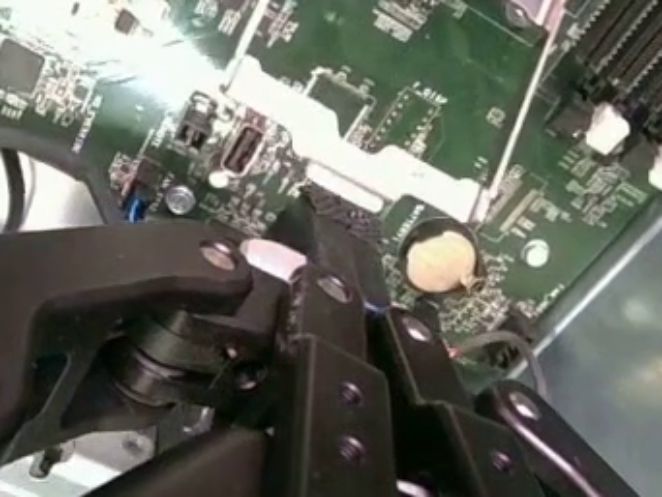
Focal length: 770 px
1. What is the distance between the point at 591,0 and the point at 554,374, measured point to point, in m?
0.100 m
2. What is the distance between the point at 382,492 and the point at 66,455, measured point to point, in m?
0.091 m
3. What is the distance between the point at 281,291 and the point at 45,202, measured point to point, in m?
0.125 m
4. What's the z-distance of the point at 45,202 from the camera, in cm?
22.2 cm
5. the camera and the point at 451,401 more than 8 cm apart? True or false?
True
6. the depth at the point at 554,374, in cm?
22.1 cm
